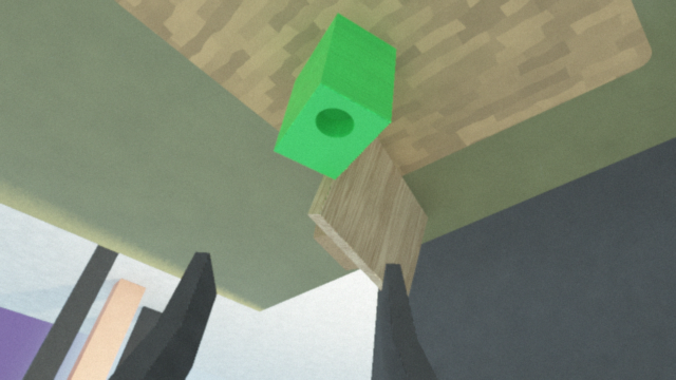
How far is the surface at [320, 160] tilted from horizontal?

0 deg.

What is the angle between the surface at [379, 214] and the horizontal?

77 deg.

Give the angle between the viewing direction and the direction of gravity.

52 deg.

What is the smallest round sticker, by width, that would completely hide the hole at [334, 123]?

2.4 cm.

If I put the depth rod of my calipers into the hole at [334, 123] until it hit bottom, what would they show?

1.6 cm.

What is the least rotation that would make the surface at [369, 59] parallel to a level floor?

90 deg.

